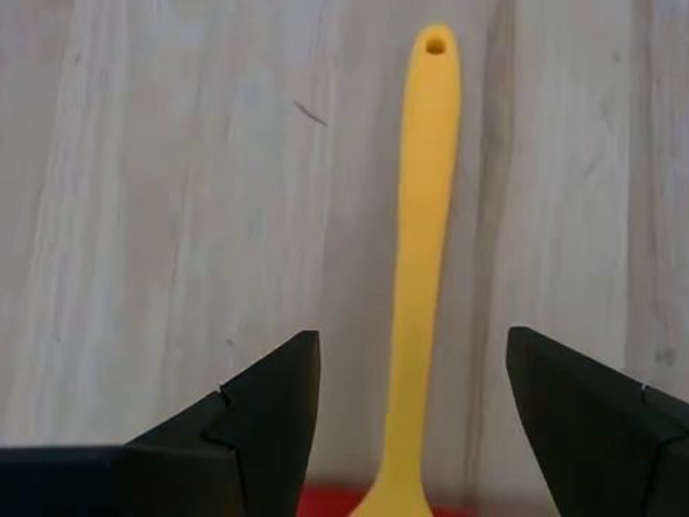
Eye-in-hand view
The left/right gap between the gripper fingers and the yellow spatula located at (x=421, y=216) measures 6 millimetres to the right.
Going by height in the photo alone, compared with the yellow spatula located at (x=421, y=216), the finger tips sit lower.
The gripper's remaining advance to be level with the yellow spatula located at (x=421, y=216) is 36 millimetres.
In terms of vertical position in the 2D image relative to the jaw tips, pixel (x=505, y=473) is further down.
